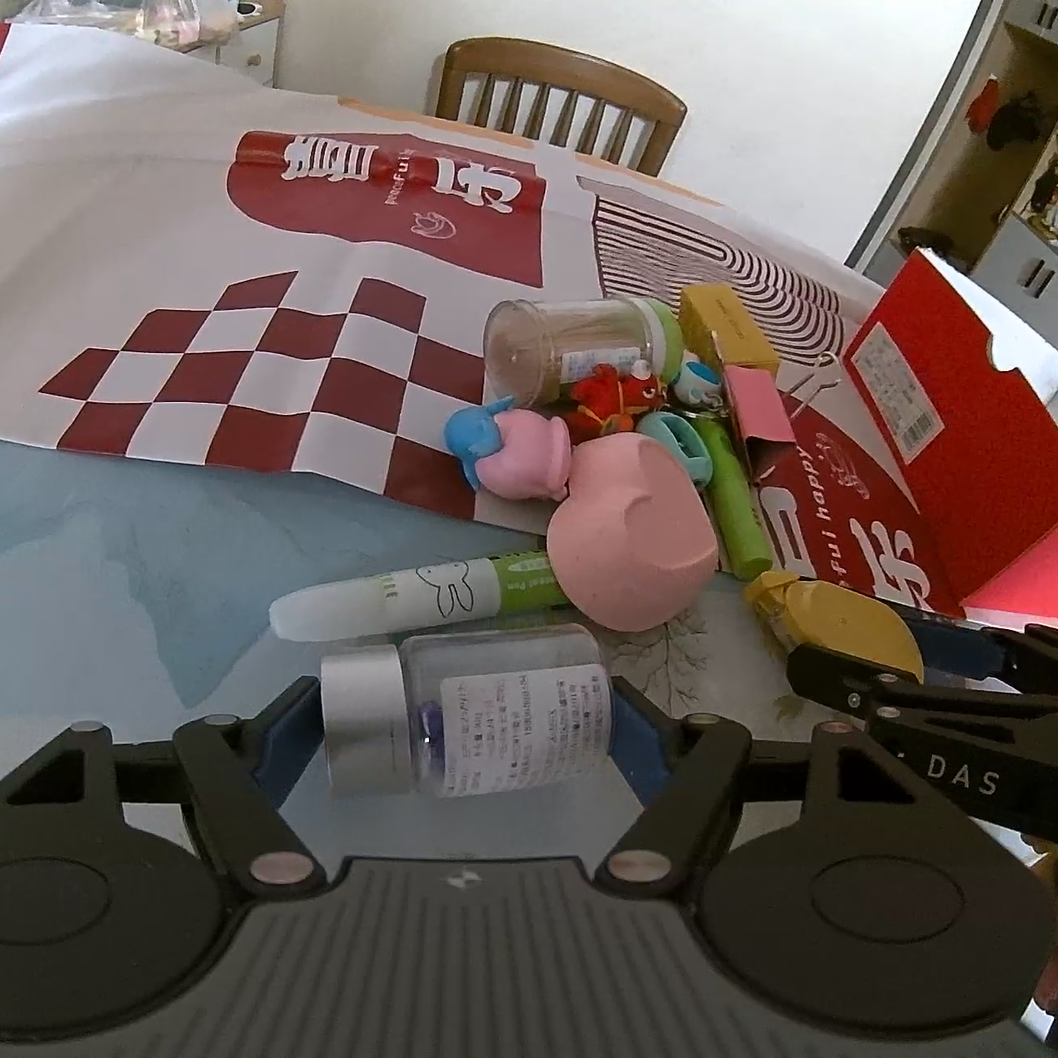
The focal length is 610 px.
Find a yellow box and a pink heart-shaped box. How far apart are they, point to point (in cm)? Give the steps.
Yellow box: pixel (719, 328), depth ≈ 27.8 cm
Pink heart-shaped box: pixel (632, 541), depth ≈ 18.1 cm
Offset in the image plane ≈ 13.4 cm
Depth offset = 27.8 - 18.1 = 9.7 cm
Distance = sqrt(offset in the image plane^2 + depth offset^2) = sqrt(13.4^2 + 9.7^2) = 16.5 cm
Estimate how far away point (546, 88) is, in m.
0.90
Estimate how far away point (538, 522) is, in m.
0.22
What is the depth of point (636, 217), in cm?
37.8
